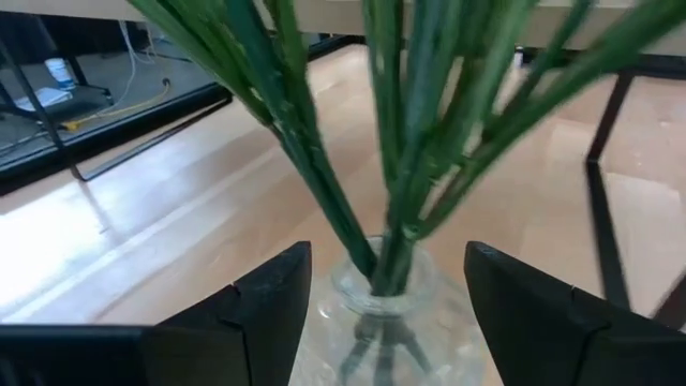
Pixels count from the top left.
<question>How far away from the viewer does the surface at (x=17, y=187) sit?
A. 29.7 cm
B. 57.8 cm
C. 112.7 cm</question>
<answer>A</answer>
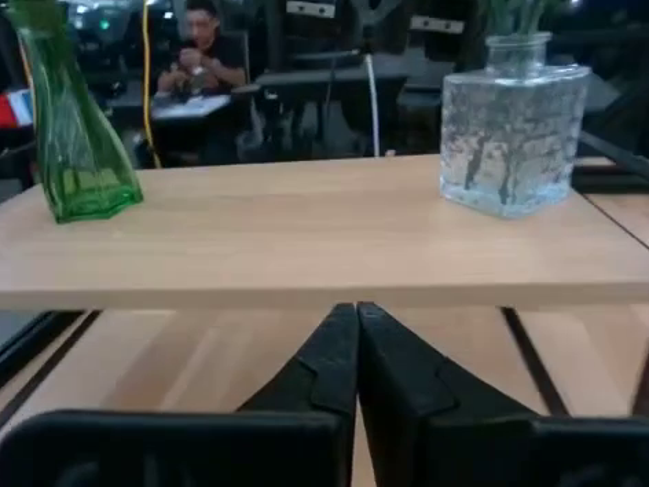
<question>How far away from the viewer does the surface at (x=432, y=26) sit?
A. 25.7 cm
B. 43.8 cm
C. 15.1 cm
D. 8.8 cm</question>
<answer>B</answer>
